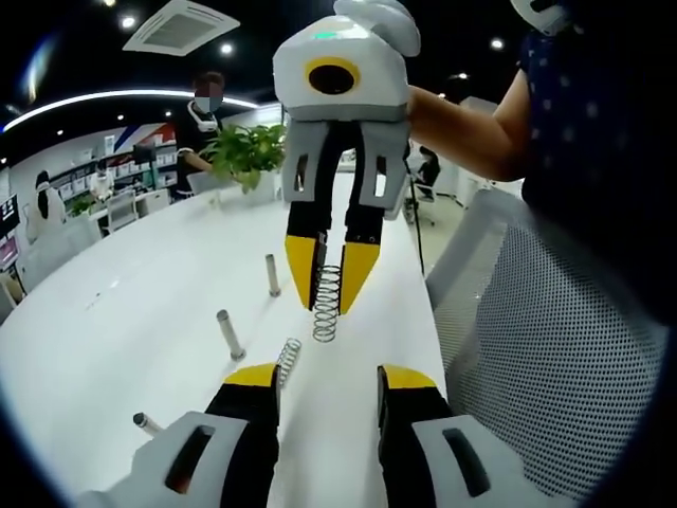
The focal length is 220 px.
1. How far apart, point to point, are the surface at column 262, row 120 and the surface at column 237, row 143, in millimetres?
Roughly 4755 millimetres.
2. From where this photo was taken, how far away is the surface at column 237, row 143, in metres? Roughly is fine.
Its depth is about 0.63 metres.
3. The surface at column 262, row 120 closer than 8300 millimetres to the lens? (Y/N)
Y
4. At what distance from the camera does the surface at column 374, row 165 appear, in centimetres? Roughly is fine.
Estimated at 13 centimetres.
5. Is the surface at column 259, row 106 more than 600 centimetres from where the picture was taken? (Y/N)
N
